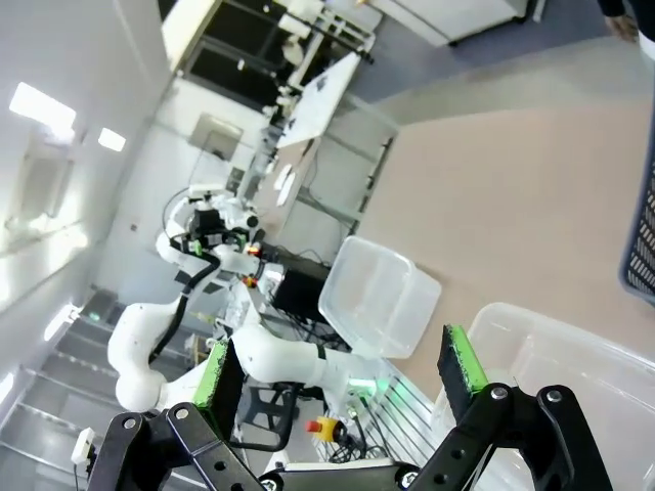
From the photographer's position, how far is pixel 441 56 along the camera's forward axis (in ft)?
8.735

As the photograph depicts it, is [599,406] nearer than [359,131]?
Yes

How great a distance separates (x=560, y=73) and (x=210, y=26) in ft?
16.086

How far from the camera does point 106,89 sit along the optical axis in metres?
3.290

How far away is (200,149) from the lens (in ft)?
16.553

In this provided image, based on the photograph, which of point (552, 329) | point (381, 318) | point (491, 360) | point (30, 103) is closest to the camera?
point (552, 329)

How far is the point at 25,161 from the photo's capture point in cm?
233.0

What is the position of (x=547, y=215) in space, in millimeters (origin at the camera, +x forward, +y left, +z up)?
(535, -359, 63)

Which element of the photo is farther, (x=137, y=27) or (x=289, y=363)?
(x=137, y=27)

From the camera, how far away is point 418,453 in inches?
30.26

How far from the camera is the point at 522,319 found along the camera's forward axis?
51.5cm

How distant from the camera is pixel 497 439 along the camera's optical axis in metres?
0.085

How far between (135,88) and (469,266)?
4814 millimetres

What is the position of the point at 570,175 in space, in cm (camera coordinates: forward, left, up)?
(50.8, -39.7, 12.8)

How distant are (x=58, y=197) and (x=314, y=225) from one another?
275.0cm

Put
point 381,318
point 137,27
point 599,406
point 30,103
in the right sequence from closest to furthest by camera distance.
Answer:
point 599,406 → point 381,318 → point 30,103 → point 137,27

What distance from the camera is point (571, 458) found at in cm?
6.6

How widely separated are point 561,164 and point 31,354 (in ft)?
15.927

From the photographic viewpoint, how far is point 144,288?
17.375 ft

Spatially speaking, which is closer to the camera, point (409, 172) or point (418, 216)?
point (418, 216)

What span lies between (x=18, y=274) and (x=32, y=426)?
1530 millimetres

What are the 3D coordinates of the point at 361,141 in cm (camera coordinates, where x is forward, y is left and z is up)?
(303.0, -28.6, 94.4)

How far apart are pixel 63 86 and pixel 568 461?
3.764 m
